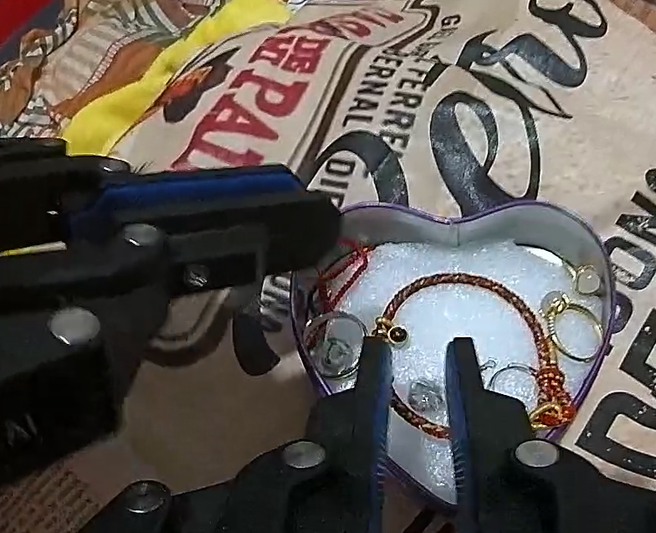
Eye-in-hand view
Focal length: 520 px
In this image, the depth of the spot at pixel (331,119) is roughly 0.221 m.
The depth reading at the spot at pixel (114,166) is 0.115 m.
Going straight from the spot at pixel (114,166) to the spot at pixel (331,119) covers 0.125 m.
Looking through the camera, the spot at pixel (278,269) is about 0.117 m away.
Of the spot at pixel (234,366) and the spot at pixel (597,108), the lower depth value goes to the spot at pixel (234,366).
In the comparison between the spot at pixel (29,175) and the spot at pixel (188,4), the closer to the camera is the spot at pixel (29,175).
